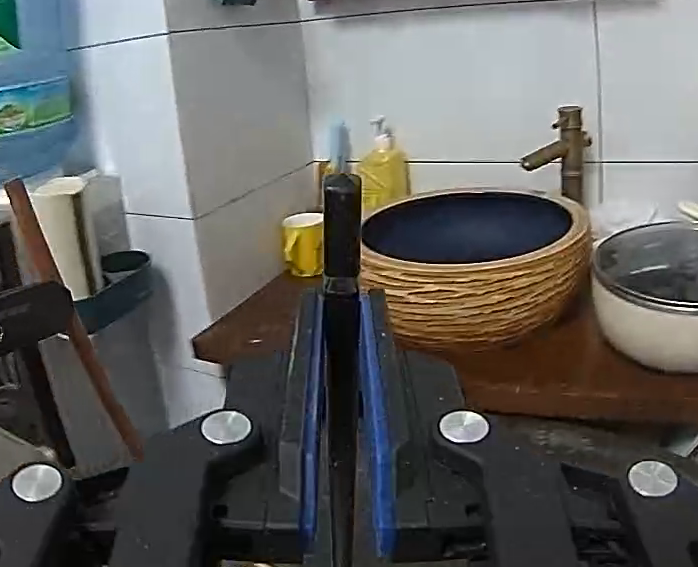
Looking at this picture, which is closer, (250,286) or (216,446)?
(216,446)

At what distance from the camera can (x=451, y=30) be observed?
106.2 centimetres

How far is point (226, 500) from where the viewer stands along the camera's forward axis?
75 mm

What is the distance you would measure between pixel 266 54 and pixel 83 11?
354 mm

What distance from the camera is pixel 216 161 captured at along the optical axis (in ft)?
3.290

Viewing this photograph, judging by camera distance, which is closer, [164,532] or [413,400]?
[164,532]

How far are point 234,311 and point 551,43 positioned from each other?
0.739 m

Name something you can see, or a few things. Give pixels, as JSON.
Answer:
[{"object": "black utensil", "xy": [341, 262]}]

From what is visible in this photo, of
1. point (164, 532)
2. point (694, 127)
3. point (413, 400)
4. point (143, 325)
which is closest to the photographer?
point (164, 532)

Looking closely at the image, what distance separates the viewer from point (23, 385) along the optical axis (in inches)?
36.08

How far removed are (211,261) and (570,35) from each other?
741 millimetres

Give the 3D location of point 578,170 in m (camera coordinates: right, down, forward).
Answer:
(0.393, -0.180, 0.989)

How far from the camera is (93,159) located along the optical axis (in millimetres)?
1018

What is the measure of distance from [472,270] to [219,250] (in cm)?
46.3

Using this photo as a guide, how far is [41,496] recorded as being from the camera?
0.223 ft

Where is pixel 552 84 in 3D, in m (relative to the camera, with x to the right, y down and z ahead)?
(0.372, -0.347, 1.027)

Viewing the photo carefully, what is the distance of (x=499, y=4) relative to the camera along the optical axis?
3.297 ft

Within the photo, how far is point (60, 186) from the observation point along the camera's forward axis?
81.5 centimetres
